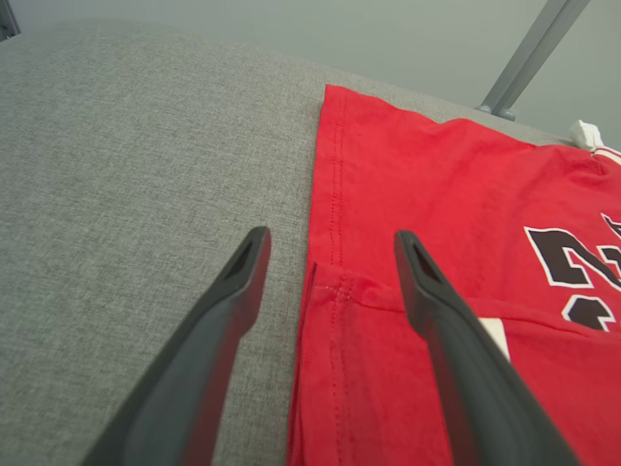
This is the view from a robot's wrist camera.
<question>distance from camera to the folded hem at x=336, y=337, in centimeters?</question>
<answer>Approximately 12.6 centimetres.</answer>
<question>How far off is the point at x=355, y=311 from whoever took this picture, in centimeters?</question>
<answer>Approximately 13.4 centimetres.</answer>
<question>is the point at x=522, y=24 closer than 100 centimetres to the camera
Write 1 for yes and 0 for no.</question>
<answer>1</answer>
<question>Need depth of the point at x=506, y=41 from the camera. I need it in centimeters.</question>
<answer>Approximately 54.0 centimetres.</answer>
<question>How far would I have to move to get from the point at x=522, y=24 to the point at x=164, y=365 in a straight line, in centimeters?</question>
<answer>Approximately 71.6 centimetres.</answer>
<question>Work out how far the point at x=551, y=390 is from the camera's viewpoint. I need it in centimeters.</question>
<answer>Approximately 12.7 centimetres.</answer>
